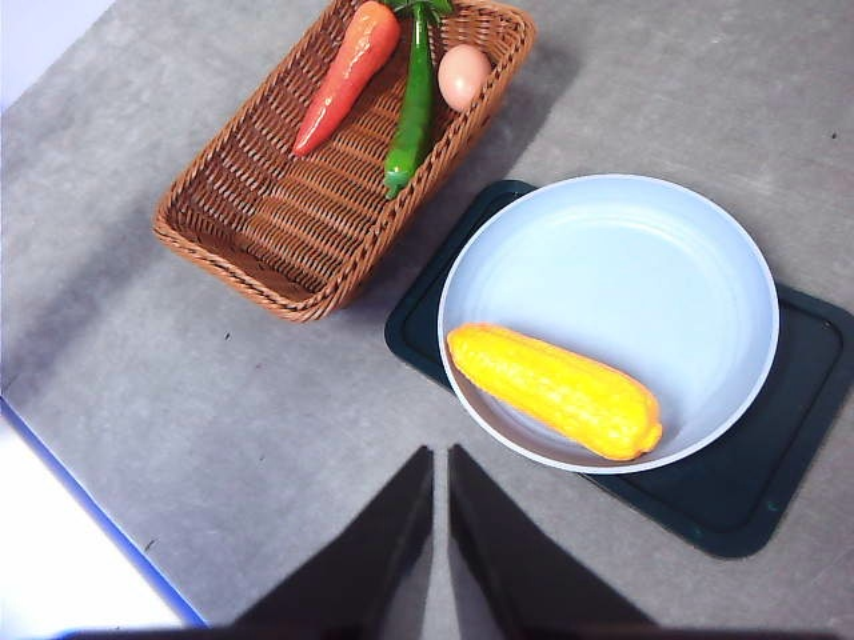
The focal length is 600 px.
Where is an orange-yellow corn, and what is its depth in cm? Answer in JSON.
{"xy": [554, 390], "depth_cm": 33.5}
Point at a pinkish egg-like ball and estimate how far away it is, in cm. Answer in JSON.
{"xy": [463, 75], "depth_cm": 46.2}
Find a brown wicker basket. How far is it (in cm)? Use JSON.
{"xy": [268, 215], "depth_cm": 50.4}
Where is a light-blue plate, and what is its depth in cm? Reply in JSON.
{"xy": [627, 255], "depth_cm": 40.3}
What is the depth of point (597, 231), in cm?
41.4
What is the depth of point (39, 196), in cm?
61.9
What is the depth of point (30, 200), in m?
0.621
